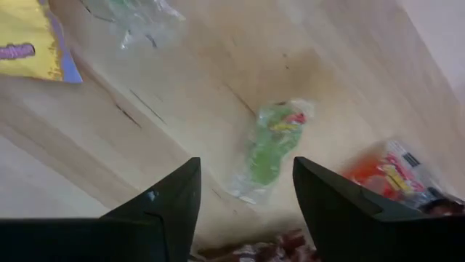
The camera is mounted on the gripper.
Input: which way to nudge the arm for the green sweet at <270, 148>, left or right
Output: right
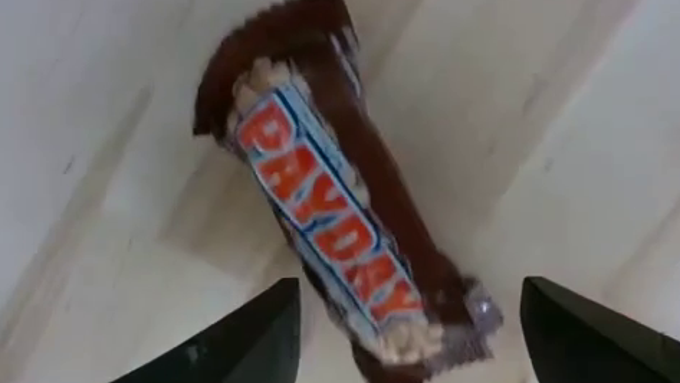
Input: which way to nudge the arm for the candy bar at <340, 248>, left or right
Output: left
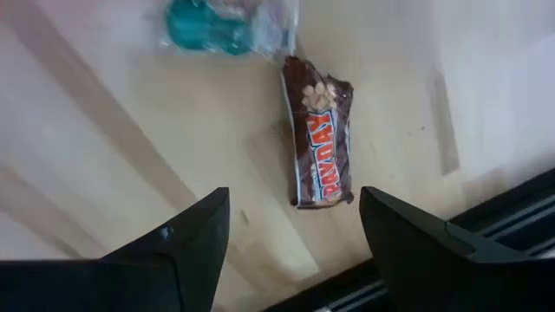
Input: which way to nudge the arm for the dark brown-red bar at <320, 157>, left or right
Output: right
